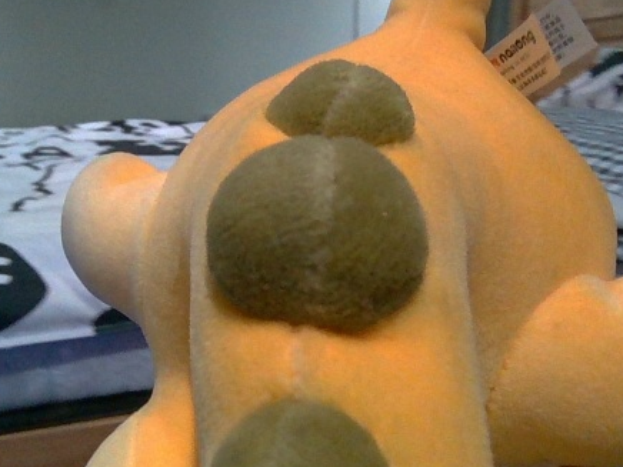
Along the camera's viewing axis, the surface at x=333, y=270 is 6 cm out.
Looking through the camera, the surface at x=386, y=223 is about 6 cm away.
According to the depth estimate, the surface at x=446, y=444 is 6 cm from the camera.
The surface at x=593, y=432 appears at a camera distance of 11 cm.
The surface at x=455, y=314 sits 7 cm from the camera.
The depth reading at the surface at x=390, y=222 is 6 cm.
